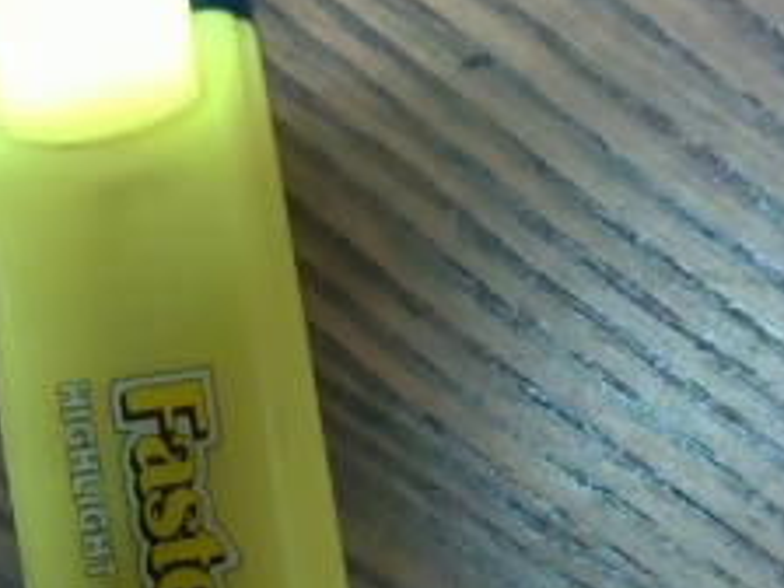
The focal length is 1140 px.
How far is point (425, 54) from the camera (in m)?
0.096
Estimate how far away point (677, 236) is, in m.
0.095
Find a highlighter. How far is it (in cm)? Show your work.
Position in the image: (113, 120)
Endpoints: (9, 465), (321, 418)
Size in the image = sqrt((321 - 9)**2 + (465 - 418)**2) = 316 px
True size ~ 2.3 cm
Depth = focal length * true size / size in the image = 1140 * 2.3 / 316 = 8.3 cm
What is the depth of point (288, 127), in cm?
9.7
